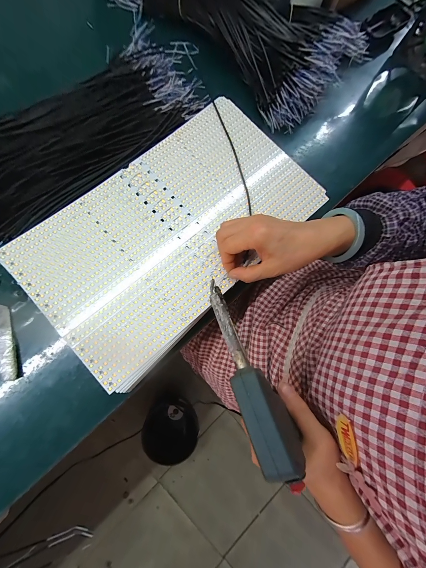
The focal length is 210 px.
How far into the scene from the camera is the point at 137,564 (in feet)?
2.556

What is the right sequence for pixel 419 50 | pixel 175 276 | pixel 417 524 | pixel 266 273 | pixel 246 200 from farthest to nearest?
pixel 419 50, pixel 246 200, pixel 175 276, pixel 266 273, pixel 417 524

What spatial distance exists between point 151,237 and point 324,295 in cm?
29.7

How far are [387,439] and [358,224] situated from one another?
0.224 meters

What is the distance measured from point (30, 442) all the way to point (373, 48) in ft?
3.011

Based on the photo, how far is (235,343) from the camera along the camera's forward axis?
0.667 feet

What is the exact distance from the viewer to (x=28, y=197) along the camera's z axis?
316 mm

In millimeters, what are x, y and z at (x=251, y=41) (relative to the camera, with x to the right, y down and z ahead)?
(65, -421, 401)

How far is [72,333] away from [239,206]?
0.944 ft

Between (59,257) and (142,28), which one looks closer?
(59,257)

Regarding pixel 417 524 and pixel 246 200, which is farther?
pixel 246 200

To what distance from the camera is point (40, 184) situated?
0.321 meters

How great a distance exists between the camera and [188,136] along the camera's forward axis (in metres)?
0.350

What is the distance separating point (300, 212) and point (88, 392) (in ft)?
1.324

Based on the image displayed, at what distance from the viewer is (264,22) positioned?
15.86 inches

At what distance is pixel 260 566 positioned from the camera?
902 mm

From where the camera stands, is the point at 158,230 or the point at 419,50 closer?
the point at 158,230

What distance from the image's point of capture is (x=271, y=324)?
0.371m

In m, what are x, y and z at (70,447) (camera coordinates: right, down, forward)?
(-0.184, 0.211, 0.256)

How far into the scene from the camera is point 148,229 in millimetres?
303

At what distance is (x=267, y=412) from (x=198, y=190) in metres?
0.298

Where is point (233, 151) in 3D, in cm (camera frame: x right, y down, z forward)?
(3.0, -20.8, 35.1)

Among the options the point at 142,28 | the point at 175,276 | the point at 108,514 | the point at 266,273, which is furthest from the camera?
the point at 108,514
